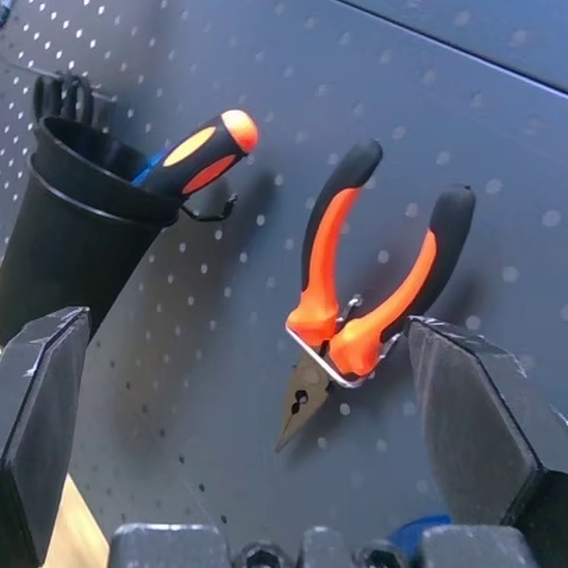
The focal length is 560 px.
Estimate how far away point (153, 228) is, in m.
0.28
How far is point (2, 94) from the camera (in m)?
0.55
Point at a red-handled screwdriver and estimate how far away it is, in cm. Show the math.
Pixel: (227, 139)
Endpoints: (185, 139), (215, 180)
Size in the image = √((215 − 185)² + (180 − 139)²) = 51 px
Physical size ≈ 2.5 cm
Distance = focal length × physical size / size in the image = 560 × 2.5 / 51 = 27.5 cm
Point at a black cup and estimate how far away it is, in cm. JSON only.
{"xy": [74, 252], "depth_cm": 27.7}
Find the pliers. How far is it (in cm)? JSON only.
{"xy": [344, 349], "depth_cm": 23.5}
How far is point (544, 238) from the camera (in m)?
0.20
